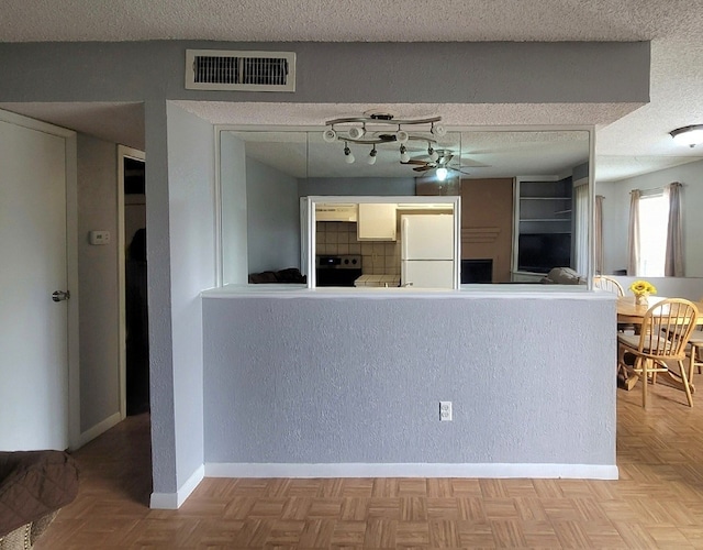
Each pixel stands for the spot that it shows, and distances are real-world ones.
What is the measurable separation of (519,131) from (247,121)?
1536mm

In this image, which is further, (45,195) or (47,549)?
(45,195)

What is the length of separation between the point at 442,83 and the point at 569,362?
1638 mm

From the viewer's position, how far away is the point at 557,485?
2695 mm

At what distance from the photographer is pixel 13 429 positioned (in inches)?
106

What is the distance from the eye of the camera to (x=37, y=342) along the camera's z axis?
9.41 feet

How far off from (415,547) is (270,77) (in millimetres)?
2232

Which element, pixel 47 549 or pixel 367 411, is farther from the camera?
pixel 367 411

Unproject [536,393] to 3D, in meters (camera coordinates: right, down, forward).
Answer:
(1.02, 0.65, 2.77)

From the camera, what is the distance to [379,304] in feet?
9.07

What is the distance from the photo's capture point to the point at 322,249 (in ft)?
9.50

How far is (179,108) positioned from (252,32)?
53 cm

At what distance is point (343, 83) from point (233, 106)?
0.56 m

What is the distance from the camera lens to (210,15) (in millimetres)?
2125

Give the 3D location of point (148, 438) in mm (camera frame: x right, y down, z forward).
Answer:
(-1369, 1102, 3377)

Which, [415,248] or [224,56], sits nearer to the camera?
[224,56]

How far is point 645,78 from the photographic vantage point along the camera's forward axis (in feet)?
7.79

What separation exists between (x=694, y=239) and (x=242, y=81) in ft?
19.2

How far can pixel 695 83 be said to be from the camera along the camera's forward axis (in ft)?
9.77

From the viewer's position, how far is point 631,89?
2.39m

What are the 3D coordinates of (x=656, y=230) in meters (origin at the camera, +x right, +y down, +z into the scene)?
(4.03, -0.59, 6.61)
